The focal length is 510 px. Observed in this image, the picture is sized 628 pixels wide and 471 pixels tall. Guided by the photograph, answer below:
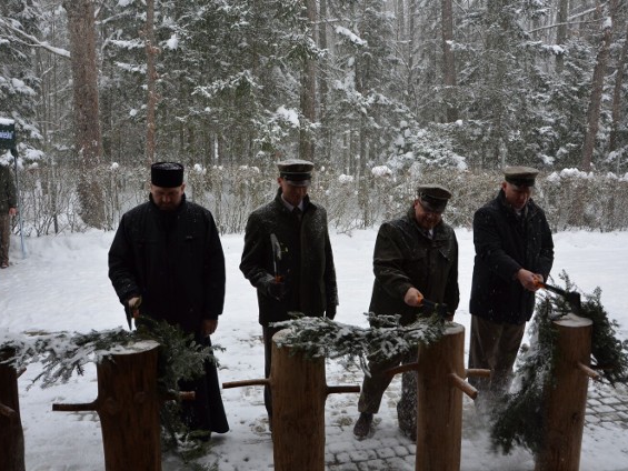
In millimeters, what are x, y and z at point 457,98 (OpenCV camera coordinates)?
(5706, -5466, 20234)

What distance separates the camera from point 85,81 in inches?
495

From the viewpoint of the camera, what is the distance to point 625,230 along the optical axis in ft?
47.1

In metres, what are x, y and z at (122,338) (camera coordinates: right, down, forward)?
(-0.94, 0.50, 2.49)

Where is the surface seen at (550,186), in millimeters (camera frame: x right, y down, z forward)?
(6430, -1345, 13825)

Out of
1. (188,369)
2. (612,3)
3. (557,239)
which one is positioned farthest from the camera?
(612,3)

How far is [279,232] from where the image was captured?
3760 mm

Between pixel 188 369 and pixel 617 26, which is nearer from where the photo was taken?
pixel 188 369

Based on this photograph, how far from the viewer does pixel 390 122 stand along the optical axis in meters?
23.3

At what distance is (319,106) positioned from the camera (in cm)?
2500

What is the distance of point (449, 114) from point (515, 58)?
361 cm

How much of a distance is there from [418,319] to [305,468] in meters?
1.05

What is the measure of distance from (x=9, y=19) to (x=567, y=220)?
1919 centimetres

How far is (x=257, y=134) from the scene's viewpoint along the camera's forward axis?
1768cm

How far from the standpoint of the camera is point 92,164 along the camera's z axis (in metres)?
12.4

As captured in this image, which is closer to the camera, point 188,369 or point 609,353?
point 188,369

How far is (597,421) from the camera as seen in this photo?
4275 mm

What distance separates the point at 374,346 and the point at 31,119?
22.2 metres

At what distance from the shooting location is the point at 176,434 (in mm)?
3516

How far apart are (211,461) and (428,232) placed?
2254mm

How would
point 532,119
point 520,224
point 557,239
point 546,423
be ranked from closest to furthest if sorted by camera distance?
point 546,423
point 520,224
point 557,239
point 532,119

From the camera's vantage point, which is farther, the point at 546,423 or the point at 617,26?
the point at 617,26

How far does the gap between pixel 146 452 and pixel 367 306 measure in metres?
5.41
